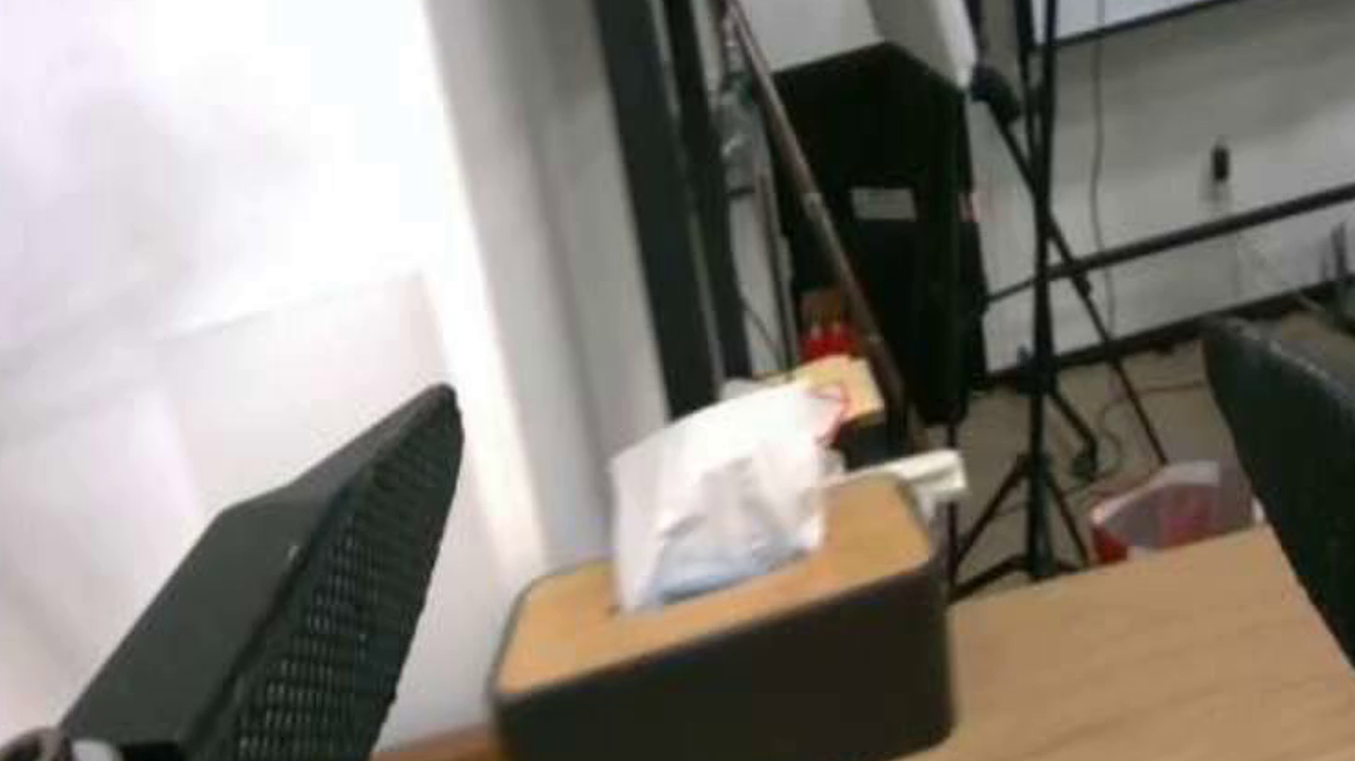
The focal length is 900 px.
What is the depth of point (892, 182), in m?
2.35
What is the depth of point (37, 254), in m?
0.49
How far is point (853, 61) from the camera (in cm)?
239.1
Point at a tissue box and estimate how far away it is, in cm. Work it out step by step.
Location: (723, 684)
Edges: (499, 742), (946, 594)
Apparent size = sqrt((946 - 499)**2 + (742 - 594)**2) = 471 px
Actual size ~ 23.8 cm
Depth = focal length * actual size / apparent size = 900 * 23.8 / 471 = 45.5 cm
